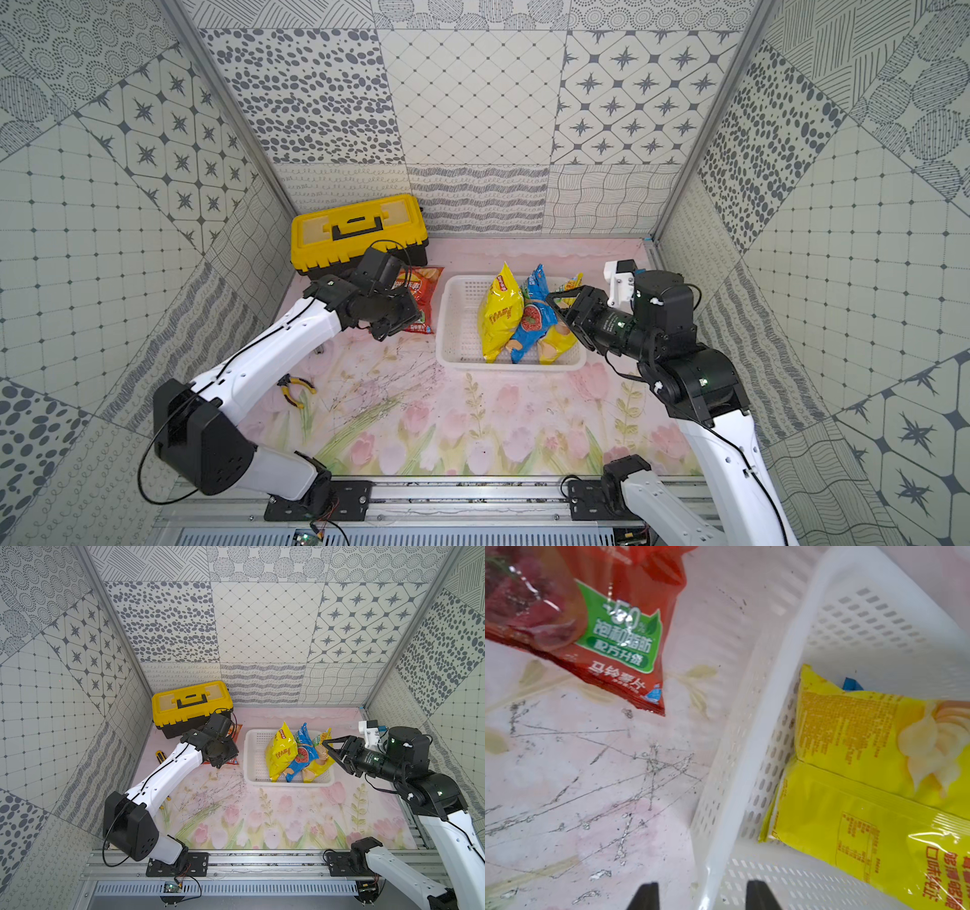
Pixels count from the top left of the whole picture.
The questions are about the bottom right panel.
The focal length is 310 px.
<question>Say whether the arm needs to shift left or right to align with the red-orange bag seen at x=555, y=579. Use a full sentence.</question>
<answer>From the hand's current position, the red-orange bag seen at x=555, y=579 is to the left.</answer>
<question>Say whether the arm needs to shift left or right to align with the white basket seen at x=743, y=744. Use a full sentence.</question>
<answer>From the hand's current position, the white basket seen at x=743, y=744 is to the right.</answer>
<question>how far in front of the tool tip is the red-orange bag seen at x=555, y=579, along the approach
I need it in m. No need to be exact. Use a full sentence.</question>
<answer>The along-axis distance from the fingertips to the red-orange bag seen at x=555, y=579 works out to 0.11 m.</answer>
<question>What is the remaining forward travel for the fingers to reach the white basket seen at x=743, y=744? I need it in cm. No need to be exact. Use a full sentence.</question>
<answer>Only counting the approach direction, the white basket seen at x=743, y=744 is forward of the fingertip plane by 9 cm.</answer>
